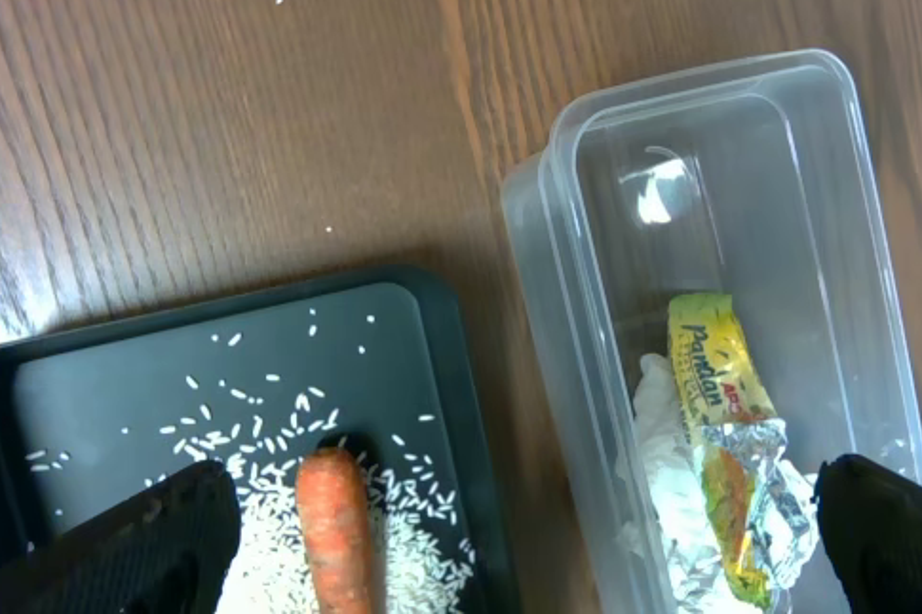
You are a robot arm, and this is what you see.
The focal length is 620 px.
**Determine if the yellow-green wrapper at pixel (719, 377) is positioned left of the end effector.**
No.

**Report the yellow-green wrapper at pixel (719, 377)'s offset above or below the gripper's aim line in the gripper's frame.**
You'd move 4.5 in down.

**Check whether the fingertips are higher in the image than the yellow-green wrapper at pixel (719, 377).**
No.

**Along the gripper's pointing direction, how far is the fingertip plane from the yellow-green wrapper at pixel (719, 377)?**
7.4 in in the pointing direction.

